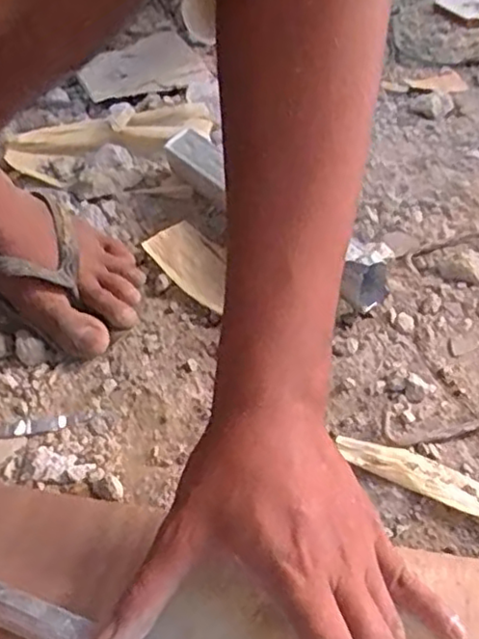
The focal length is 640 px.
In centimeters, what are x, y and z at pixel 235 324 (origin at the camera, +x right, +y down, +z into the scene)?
(-0.2, 0.3, 30.9)

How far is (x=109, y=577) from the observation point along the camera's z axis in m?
0.326

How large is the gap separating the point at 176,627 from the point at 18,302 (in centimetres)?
28.5

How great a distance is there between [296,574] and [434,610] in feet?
0.273

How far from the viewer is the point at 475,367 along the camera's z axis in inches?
17.18

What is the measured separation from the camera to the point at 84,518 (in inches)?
14.38

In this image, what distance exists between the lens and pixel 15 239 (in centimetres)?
48.3

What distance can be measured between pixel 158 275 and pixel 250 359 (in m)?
0.248

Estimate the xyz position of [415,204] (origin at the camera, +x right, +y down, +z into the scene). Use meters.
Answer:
(0.147, -0.092, 0.552)

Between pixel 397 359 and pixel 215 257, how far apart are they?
0.174 meters

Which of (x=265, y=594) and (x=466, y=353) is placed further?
(x=466, y=353)

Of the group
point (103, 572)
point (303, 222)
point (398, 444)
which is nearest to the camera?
point (303, 222)

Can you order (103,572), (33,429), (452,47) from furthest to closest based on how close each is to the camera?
(452,47), (33,429), (103,572)

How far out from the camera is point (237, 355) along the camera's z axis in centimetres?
30.6

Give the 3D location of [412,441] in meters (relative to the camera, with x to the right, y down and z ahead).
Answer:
(0.109, 0.077, 0.392)

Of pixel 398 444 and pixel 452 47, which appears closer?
pixel 398 444

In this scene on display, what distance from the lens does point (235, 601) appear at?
0.309m

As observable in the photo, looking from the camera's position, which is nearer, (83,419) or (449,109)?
(83,419)

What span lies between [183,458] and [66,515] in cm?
8.4

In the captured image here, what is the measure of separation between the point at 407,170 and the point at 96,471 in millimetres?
379

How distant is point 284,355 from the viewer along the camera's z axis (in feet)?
0.975

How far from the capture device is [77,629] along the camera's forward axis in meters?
0.279

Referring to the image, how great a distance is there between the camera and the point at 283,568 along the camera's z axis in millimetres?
256
